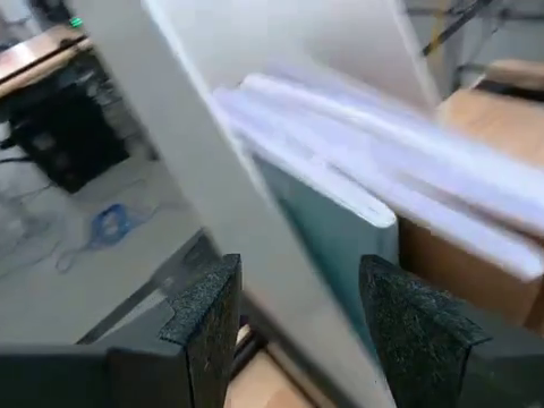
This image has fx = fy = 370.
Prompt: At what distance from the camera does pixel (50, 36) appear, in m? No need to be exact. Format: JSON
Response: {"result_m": 2.08}

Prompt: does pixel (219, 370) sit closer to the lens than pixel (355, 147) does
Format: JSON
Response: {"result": true}

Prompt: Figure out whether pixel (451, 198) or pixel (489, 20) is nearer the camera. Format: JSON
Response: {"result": "pixel (451, 198)"}

